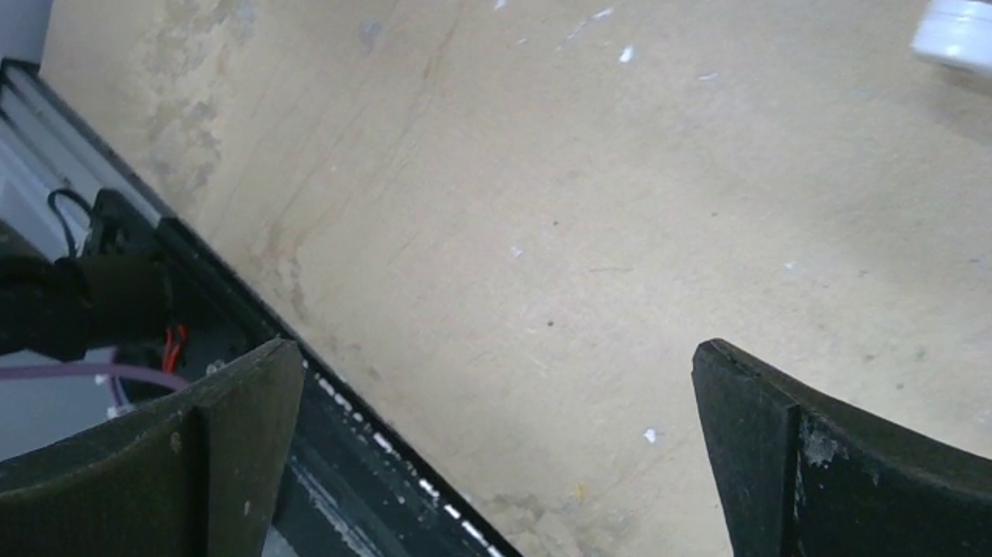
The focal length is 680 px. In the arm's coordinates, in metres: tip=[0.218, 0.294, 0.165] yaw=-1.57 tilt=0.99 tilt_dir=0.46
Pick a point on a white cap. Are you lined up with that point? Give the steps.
White cap: at (978, 36)
Spot straight below the gripper: (706, 306)
Offset right in the image ≈ 0.090 m
Offset up in the image ≈ 0.084 m
Image right, in the arm's axes = (cos(yaw), sin(yaw)) = (cos(-1.57), sin(-1.57)) = (0.001, -1.000)
Image up, in the arm's axes = (-sin(yaw), cos(yaw)) = (1.000, 0.001)
Move = offset right × image right + offset up × image up = 0.090 × (0.001, -1.000) + 0.084 × (1.000, 0.001) = (0.084, -0.090) m
New position = tip + move = (0.218, 0.294) + (0.084, -0.090) = (0.302, 0.204) m
Length of the move = √(0.084² + (-0.090)²) = 0.123 m
Lined up (within 0.02 m)? 0.123 ≥ 0.02, so no
